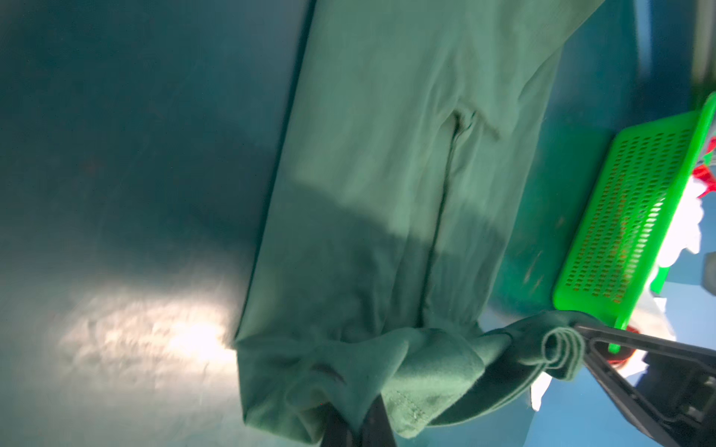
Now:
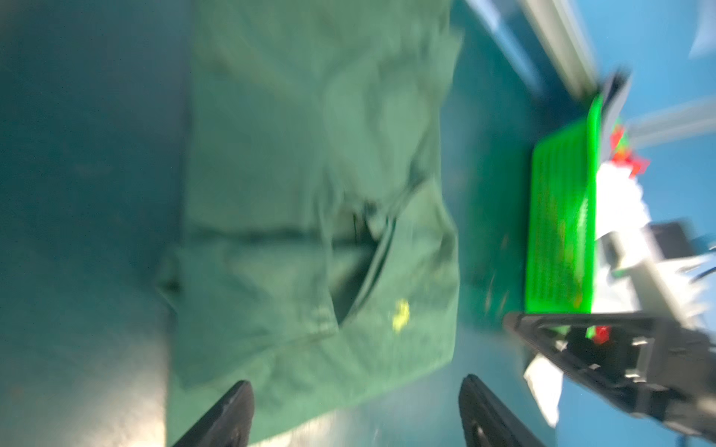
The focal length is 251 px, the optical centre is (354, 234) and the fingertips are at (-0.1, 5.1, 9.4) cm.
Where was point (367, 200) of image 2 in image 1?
[478, 111]
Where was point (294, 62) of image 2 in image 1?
out of view
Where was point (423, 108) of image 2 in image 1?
[560, 28]
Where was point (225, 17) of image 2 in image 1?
out of view
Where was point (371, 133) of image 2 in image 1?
[503, 34]
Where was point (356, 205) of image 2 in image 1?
[467, 110]
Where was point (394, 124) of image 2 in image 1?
[527, 33]
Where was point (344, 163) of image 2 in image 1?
[472, 50]
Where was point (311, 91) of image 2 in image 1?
out of view
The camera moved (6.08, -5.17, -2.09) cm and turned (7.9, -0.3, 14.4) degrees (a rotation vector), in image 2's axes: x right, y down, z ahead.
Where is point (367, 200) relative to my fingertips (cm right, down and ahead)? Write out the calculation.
Match in image 1: (478, 111)
Lens distortion: small
Without the rotation = (478, 111) rotated by (-7.9, 0.3, -14.4) degrees = (444, 126)
Shift in x = 444 - 367 = 77 px
Pixels from centre = 444 - 354 = 90 px
Depth = (focal length * move right - pixels from centre * move ahead) / shift = (251 * 6.08 - 90 * (-2.09)) / 77 = (1526.08 - (-188.1)) / 77 = 1714.18 / 77 = 22.3 cm
Right of the camera ≈ 1.1 cm
Down from the camera ≈ -2.8 cm
Offset = (right, down, depth) - fingertips = (1.1, -2.8, 22.3) - (-0.1, 5.1, 9.4) = (1.2, -7.9, 12.9) cm
Is that point where the fingertips would close? no
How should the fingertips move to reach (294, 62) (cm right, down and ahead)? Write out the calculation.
Match in image 1: out of view, so can't triangulate
Estimated depth ≈ 18.7 cm
Right of the camera ≈ -4.5 cm
Down from the camera ≈ -12.1 cm
Offset = (right, down, depth) - fingertips = (-4.5, -12.1, 18.7) - (-0.1, 5.1, 9.4) = (-4.4, -17.2, 9.3) cm
Is that point where the fingertips would close? no
